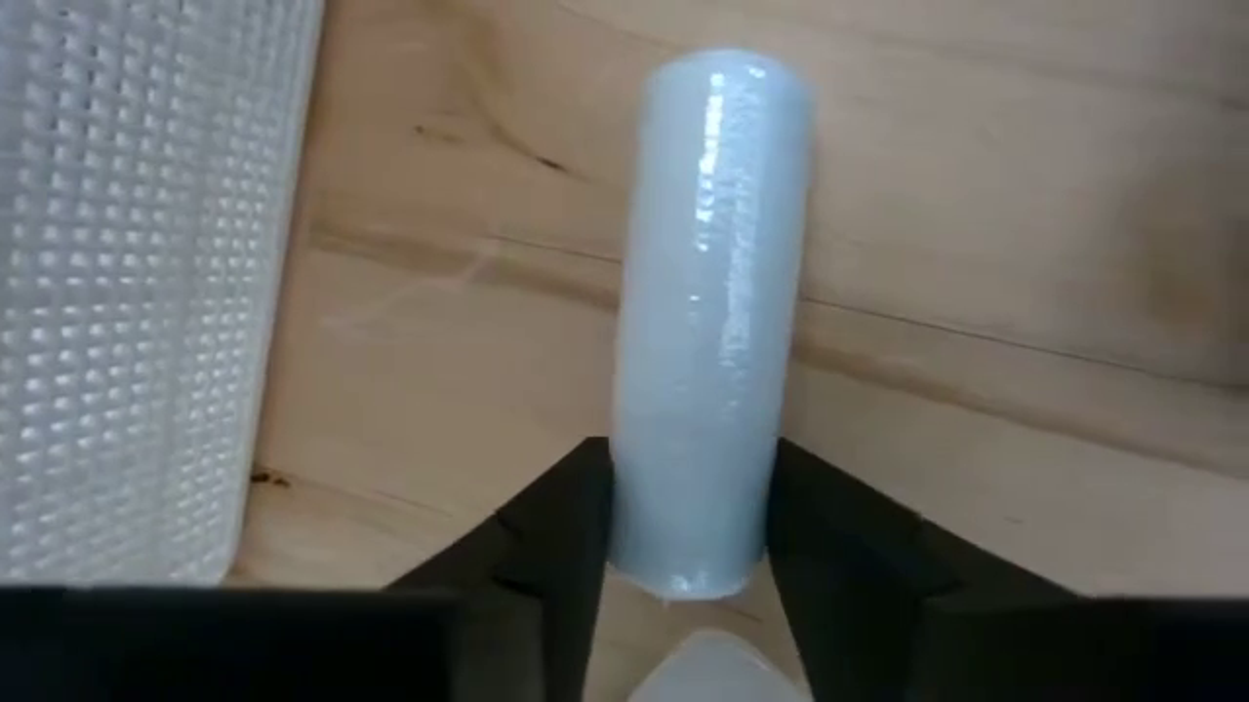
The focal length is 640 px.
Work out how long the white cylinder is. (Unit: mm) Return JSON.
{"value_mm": 77}
